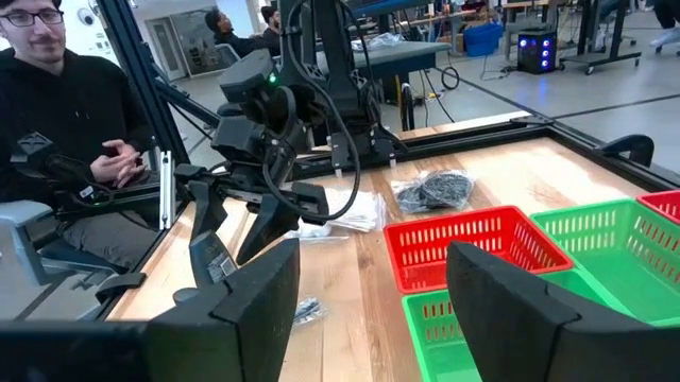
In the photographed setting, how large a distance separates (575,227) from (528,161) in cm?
25.5

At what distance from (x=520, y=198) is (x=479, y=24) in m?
5.684

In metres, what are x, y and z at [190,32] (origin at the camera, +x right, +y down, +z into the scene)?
(-1.688, -1.800, 3.839)

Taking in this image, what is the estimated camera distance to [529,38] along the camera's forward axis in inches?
173.96

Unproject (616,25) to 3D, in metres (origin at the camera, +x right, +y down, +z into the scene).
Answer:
(3.252, -1.969, 4.031)

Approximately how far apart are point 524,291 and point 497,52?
6.342 m

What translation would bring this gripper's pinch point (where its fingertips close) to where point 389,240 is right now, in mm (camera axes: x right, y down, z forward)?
(42, 34, 267)

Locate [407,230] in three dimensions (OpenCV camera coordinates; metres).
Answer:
(0.078, 0.045, 0.404)

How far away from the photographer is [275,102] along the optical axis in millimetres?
396

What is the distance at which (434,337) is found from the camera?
0.308 metres

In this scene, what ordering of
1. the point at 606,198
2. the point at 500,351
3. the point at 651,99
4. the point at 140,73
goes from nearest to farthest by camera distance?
the point at 500,351, the point at 606,198, the point at 140,73, the point at 651,99

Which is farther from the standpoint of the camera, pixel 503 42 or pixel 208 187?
pixel 503 42

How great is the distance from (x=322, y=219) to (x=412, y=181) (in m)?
0.269

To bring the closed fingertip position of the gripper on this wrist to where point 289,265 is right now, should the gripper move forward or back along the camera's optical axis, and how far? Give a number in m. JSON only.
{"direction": "back", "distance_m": 0.020}

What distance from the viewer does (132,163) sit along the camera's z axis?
772 mm

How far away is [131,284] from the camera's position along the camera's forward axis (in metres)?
0.464

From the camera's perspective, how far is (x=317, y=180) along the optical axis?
67.6 cm

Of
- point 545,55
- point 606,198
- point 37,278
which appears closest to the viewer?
point 606,198

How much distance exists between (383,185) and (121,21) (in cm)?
51.3

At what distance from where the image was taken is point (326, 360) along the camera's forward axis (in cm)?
31.9

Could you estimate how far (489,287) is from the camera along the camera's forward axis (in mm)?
79

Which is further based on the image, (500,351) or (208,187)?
(208,187)

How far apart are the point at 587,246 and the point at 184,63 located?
4.449 m

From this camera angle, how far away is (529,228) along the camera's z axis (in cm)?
35.4

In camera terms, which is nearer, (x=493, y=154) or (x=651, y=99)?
(x=493, y=154)

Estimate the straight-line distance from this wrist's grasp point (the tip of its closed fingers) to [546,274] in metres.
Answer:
0.250

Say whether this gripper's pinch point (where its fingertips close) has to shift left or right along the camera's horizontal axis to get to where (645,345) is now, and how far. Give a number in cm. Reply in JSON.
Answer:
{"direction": "right", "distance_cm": 2.8}
